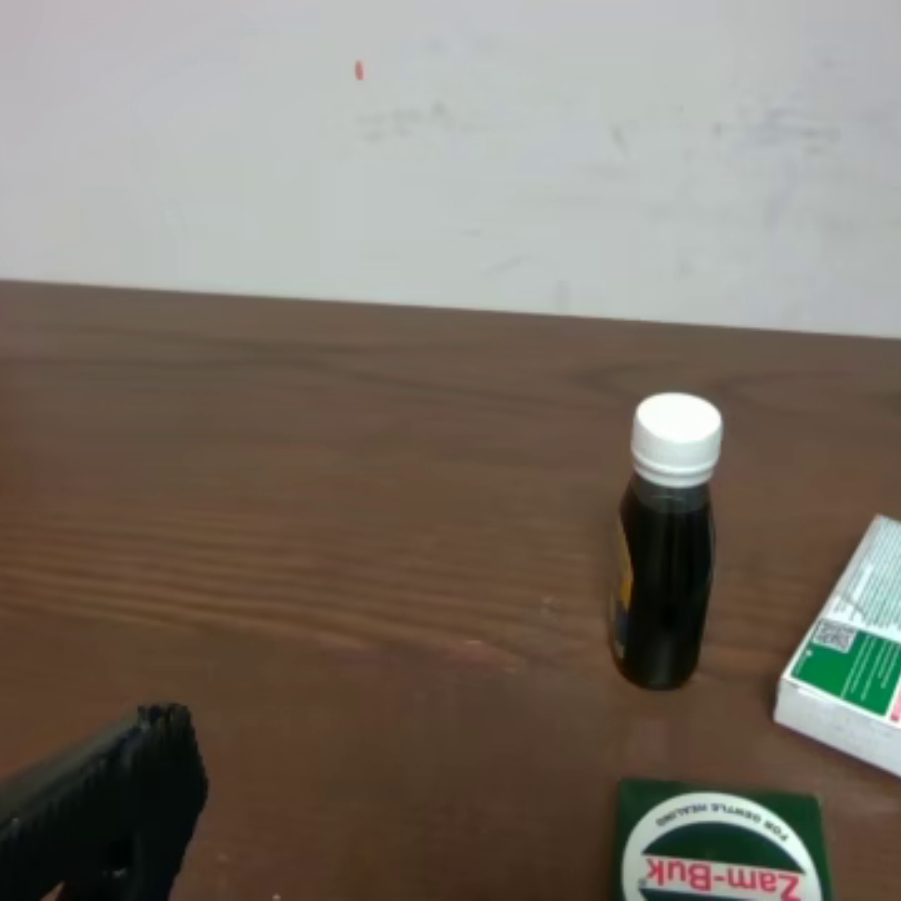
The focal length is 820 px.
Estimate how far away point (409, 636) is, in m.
0.34
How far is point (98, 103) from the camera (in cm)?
56.8
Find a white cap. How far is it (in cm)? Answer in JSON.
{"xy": [674, 421], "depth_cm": 26.6}
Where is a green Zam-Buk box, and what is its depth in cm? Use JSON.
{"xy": [714, 842], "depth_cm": 23.5}
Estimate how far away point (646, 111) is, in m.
0.53
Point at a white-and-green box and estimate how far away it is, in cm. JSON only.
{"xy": [864, 677], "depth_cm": 28.7}
